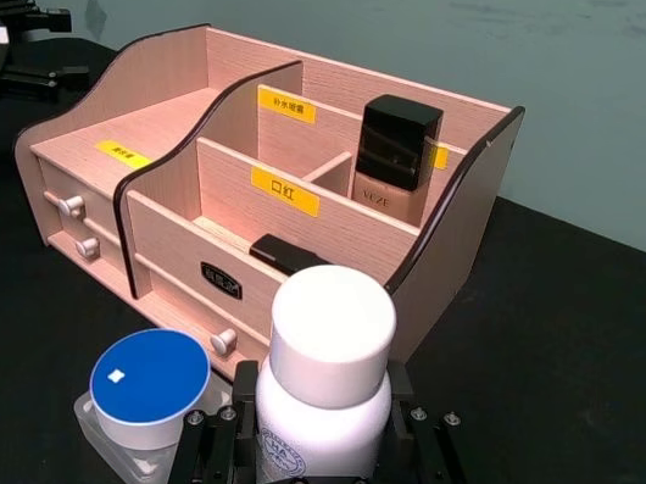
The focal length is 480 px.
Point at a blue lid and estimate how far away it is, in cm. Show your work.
Location: (150, 377)
Edge pixels: (92, 376), (209, 376)
Size in the image = 209 - 92 = 117 px
Real size ~ 5.3 cm
Depth = focal length * real size / size in the image = 480 * 5.3 / 117 = 21.7 cm
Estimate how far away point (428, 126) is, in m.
0.244
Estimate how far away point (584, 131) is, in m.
0.410
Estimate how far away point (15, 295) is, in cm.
33.1
